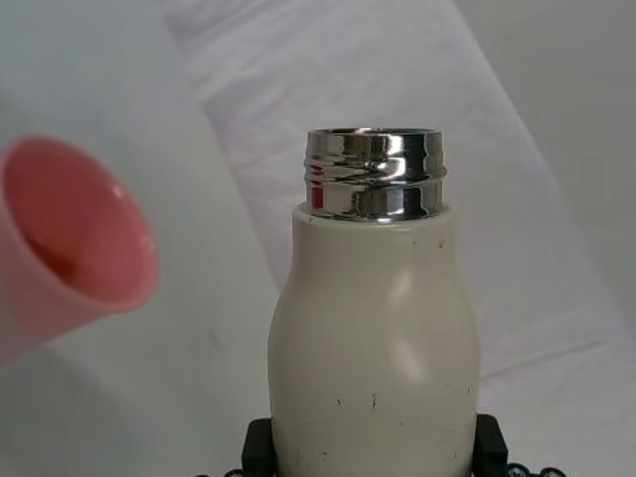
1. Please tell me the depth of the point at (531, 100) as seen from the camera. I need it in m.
The distance from the camera to the point at (531, 100) is 0.761 meters.
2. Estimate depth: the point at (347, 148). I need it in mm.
The distance from the camera to the point at (347, 148) is 126 millimeters.
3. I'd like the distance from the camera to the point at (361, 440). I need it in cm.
Seen from the camera, the point at (361, 440) lies at a depth of 13.1 centimeters.
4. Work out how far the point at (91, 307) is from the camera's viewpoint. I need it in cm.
The estimated depth of the point at (91, 307) from the camera is 16.4 centimeters.
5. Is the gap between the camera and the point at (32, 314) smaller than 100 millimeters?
No.
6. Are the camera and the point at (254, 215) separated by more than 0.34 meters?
Yes.
